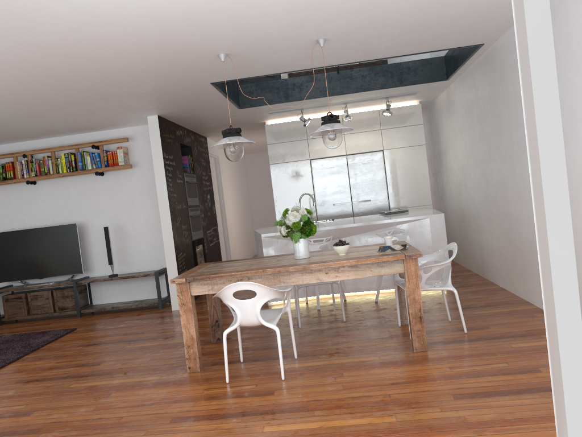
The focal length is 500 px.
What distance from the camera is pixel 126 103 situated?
18.3 ft

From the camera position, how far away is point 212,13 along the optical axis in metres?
3.33

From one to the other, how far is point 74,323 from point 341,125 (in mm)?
4492

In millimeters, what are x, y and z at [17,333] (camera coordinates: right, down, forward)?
(-3396, 1421, 6255)

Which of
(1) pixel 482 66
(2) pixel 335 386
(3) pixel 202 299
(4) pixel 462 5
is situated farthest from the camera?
(3) pixel 202 299

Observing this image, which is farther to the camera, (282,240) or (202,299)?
(202,299)

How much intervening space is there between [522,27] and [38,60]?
3.45 m

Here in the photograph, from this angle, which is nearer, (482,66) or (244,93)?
(482,66)

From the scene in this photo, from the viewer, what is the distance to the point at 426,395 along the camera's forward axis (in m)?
2.94

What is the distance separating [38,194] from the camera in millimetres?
7163

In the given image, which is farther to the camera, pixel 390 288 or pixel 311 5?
pixel 390 288

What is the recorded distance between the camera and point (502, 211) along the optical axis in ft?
17.2

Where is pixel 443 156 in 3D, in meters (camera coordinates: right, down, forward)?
(2.32, -0.95, 7.70)

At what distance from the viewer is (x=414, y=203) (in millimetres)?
7677

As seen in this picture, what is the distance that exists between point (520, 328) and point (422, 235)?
196 centimetres

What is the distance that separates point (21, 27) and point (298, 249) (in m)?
2.48

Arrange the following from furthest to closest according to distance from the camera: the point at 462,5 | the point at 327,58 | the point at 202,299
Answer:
1. the point at 202,299
2. the point at 327,58
3. the point at 462,5

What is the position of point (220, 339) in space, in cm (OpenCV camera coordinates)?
(-65, 112, 467)

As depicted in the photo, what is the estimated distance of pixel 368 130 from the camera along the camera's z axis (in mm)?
7690

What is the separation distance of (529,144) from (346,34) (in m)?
2.59

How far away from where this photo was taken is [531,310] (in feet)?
14.7

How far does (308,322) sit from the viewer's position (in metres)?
5.00

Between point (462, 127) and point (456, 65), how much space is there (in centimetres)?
88
